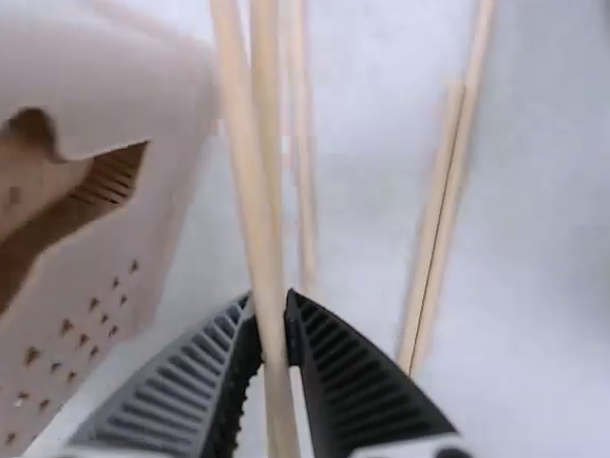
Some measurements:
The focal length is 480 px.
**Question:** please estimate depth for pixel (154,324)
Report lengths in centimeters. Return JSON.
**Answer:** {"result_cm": 25.3}

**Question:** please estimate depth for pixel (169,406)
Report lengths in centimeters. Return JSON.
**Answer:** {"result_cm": 8.7}

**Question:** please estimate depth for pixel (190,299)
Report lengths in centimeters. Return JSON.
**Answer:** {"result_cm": 24.8}

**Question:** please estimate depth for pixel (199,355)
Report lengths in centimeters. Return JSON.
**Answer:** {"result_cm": 10.0}

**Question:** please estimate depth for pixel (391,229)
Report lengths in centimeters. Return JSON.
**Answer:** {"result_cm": 22.7}

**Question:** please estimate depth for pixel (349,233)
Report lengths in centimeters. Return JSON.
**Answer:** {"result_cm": 22.7}

